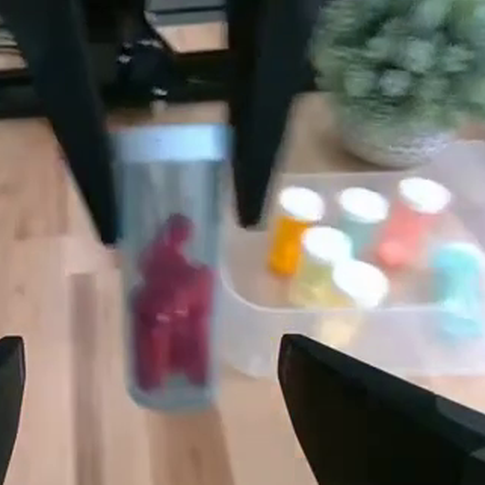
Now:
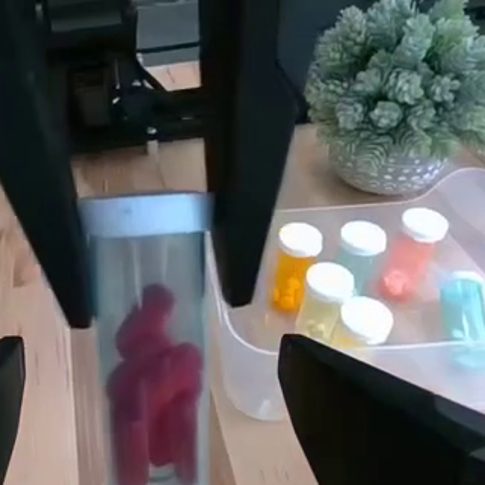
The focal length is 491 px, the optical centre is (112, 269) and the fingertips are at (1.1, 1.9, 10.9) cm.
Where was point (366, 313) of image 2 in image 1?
[360, 277]
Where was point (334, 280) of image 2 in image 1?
[332, 244]
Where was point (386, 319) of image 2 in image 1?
[380, 284]
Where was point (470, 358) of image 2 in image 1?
[460, 327]
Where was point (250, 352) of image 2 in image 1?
[246, 309]
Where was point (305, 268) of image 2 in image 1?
[304, 232]
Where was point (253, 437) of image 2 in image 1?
[243, 392]
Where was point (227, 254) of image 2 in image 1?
[242, 186]
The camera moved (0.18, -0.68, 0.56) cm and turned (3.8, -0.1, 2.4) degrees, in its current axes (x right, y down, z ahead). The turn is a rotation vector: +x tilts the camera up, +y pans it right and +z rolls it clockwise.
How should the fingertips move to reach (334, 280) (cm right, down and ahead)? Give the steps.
In image 1: (332, 244)
Lens distortion: small, but the point shifts too little to triangulate reliably
Estimated depth ≈ 27.9 cm
Right of the camera = (x - centre x) × depth / focal length = (334 - 112) × 27.9 / 491 = 12.6 cm
Down from the camera = (y - centre y) × depth / focal length = (280 - 269) × 27.9 / 491 = 0.6 cm
Offset = (right, down, depth) - fingertips = (12.6, 0.6, 27.9) - (1.1, 1.9, 10.9) = (11.5, -1.3, 17.0) cm
Between the fingers? no
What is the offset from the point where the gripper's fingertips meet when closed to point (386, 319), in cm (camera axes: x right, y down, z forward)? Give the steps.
In image 1: (380, 284)
Lens distortion: small
With the camera's turn undone = (380, 284) rotated by (-3.8, 0.1, -2.4) degrees = (383, 305)
Parallax in y = 305 - 319 = -14 px
Pixels from centre = 305 - 269 = 36 px
Depth = (focal length × move down - pixels from centre × move ahead) / parallax = (491 × (-0.68) - 36 × 0.56) / (-14) = (-333.88 - 20.16) / (-14) = -354.04 / (-14) = 25.3 cm
Right of the camera = (x - centre x) × depth / focal length = (386 - 112) × 25.3 / 491 = 14.1 cm
Down from the camera = (y - centre y) × depth / focal length = (319 - 269) × 25.3 / 491 = 2.6 cm
Offset = (right, down, depth) - fingertips = (14.1, 2.6, 25.3) - (1.1, 1.9, 10.9) = (13.0, 0.7, 14.4) cm
Between the fingers? no
